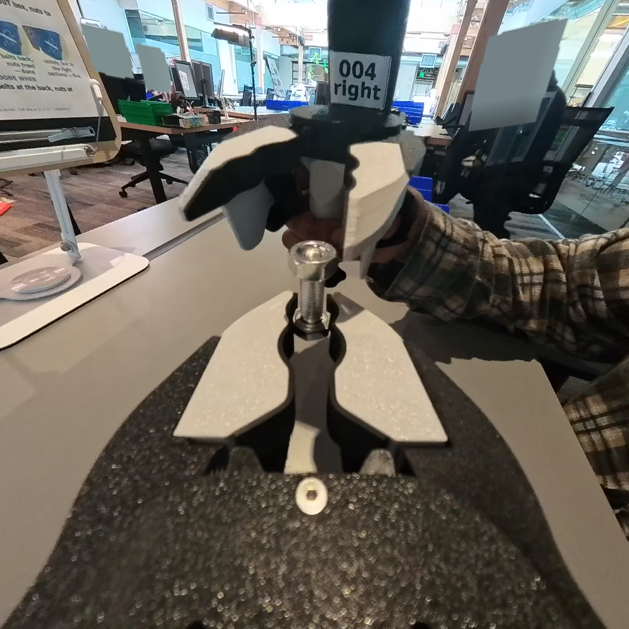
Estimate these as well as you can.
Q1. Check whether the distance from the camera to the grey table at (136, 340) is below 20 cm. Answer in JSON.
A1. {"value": false}

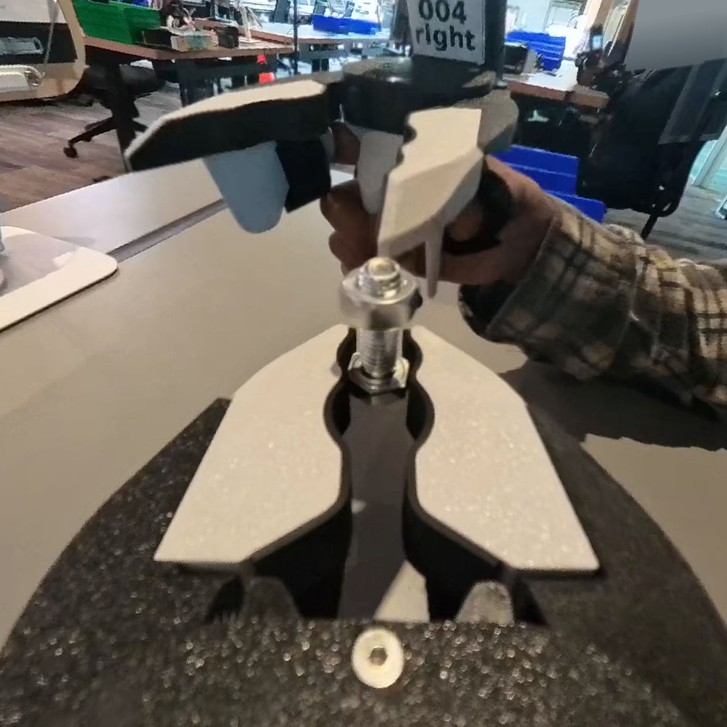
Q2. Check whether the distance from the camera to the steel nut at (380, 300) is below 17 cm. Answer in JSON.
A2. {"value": true}

